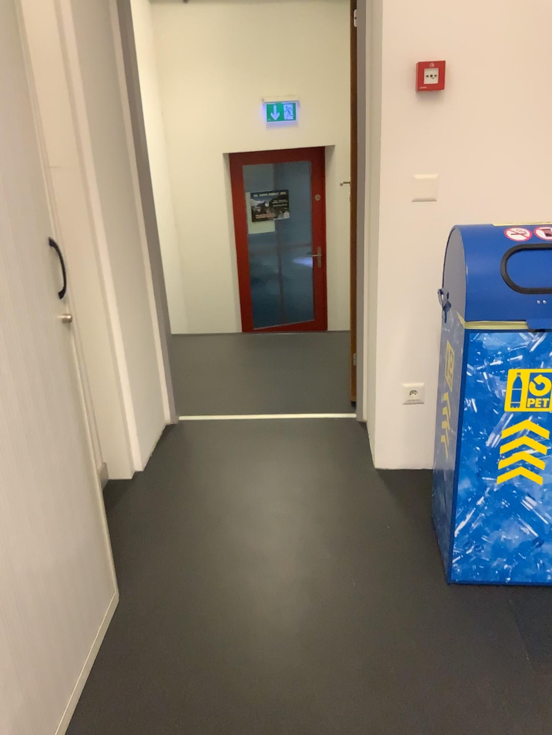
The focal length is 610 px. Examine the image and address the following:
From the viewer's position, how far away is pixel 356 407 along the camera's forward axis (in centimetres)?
291

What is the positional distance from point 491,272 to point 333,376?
77.1 inches

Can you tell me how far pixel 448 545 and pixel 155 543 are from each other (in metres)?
1.02

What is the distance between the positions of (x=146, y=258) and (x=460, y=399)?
5.12ft

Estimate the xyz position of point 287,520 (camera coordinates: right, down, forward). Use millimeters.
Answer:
(47, 598, 2285)

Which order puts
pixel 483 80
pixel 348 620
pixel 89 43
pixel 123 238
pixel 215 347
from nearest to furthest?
1. pixel 348 620
2. pixel 483 80
3. pixel 89 43
4. pixel 123 238
5. pixel 215 347

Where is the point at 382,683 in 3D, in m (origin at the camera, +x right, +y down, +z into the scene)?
(0.28, 0.85, 1.62)

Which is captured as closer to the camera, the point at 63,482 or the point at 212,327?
the point at 63,482

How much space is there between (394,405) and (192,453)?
3.03 feet

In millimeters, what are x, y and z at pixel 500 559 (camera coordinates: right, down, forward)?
(696, 619, 1893)

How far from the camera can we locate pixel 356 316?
269cm

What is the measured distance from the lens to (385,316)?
2449 millimetres

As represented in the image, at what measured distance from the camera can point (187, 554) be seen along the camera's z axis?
2.13 metres

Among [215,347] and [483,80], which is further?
[215,347]

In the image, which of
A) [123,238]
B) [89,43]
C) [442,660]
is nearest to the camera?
[442,660]

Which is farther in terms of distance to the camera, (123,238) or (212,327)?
(212,327)

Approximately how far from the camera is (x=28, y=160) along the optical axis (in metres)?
1.34

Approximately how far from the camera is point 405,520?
225 cm

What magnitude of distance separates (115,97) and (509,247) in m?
1.57

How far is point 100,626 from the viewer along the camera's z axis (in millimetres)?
1771

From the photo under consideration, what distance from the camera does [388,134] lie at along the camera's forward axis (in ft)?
6.90

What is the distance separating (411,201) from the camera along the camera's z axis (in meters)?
2.17

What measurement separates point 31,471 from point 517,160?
1799 mm
